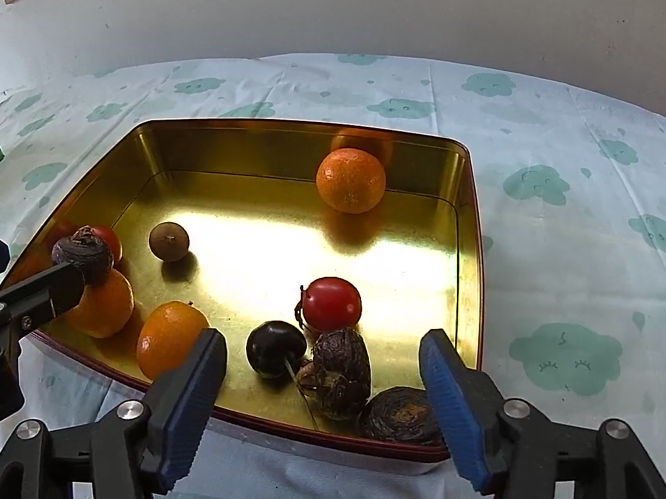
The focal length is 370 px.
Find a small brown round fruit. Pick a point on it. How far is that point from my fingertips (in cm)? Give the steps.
Where the fingertips would meet: at (325, 341), depth ≈ 12.9 cm
Small brown round fruit: at (166, 239), depth ≈ 20.5 cm
Ahead = object depth − fingertip depth = 20.5 − 12.9 = 7.6 cm
Right of the fingertips ≈ -9.2 cm
Down from the fingertips ≈ -3.6 cm
Total distance = √(ahead² + right² + down²) = √(7.6² + (-9.2)² + (-3.6)²) = 12.5 cm
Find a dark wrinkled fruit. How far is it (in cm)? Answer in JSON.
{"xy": [335, 376], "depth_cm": 13.4}
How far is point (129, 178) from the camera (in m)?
0.253
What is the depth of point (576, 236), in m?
0.216
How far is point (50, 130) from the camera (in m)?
0.385
